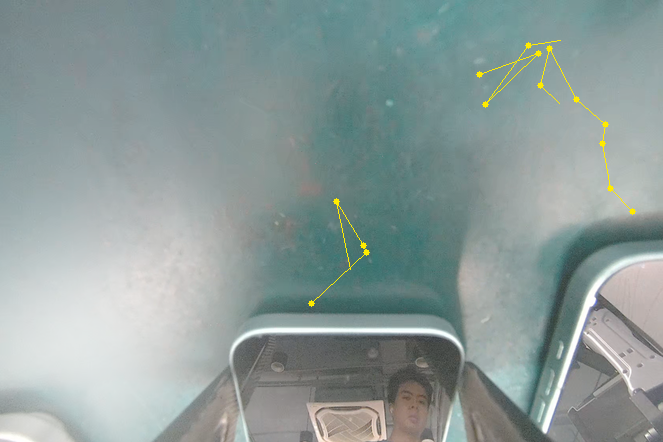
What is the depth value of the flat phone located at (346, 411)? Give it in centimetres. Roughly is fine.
9 cm
